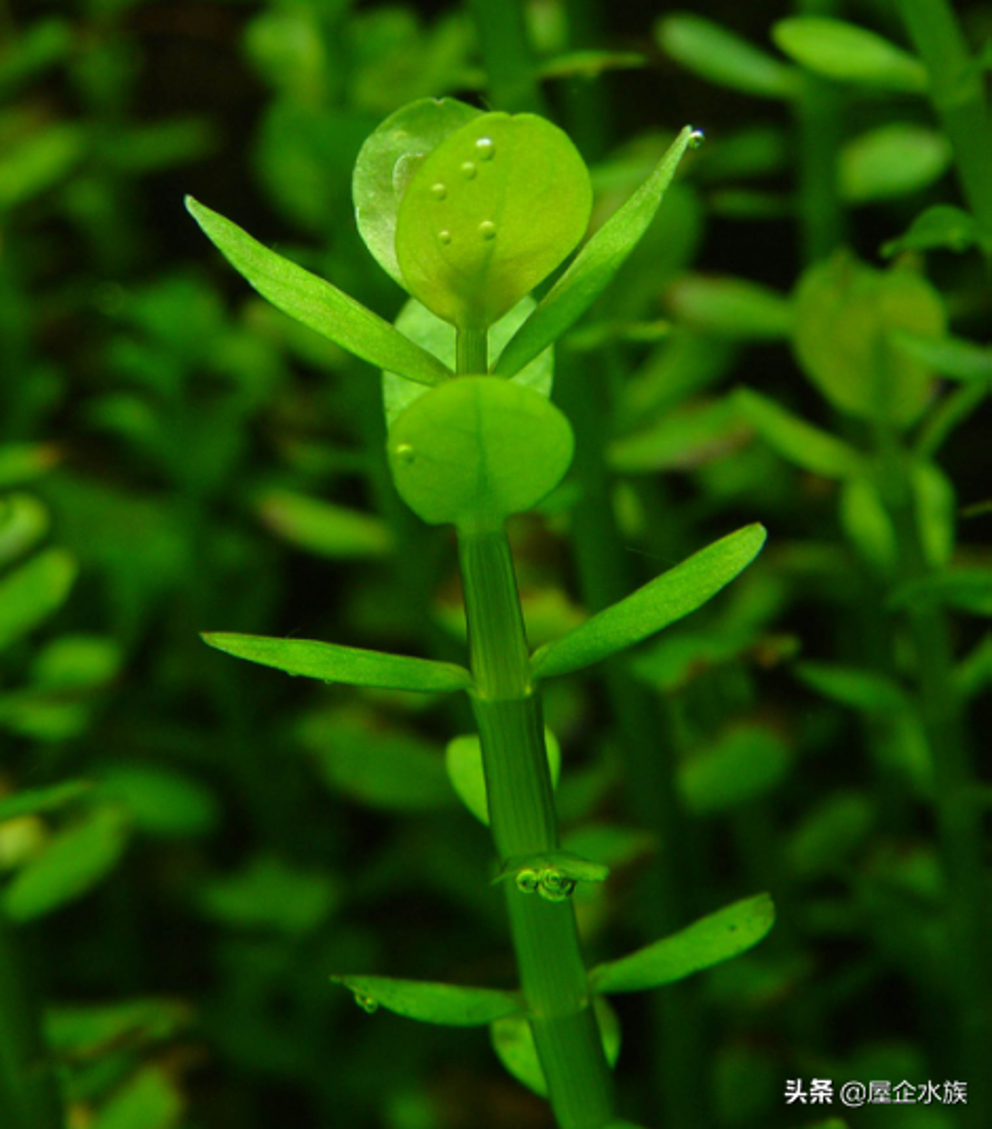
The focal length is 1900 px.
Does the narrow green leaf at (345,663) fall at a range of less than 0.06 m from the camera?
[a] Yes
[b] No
b
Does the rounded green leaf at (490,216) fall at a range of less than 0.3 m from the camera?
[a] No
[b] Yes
b
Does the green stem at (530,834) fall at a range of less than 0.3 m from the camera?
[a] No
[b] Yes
b
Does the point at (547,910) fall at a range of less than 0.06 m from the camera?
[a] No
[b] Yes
a
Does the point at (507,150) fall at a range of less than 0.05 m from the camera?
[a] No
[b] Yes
a
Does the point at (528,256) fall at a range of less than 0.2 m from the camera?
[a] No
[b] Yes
b
